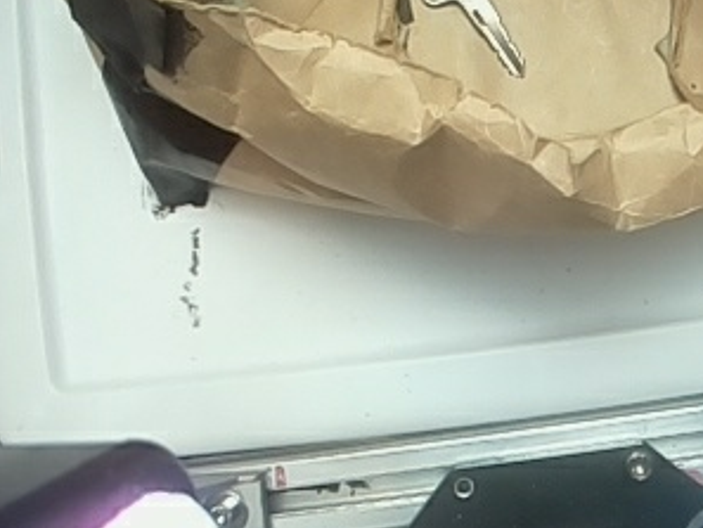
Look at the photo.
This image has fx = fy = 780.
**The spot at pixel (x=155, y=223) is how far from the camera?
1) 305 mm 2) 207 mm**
1)

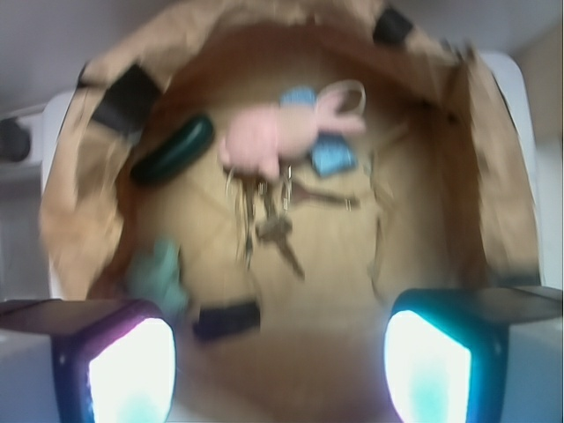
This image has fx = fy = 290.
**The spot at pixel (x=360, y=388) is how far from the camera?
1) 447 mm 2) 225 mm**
2)

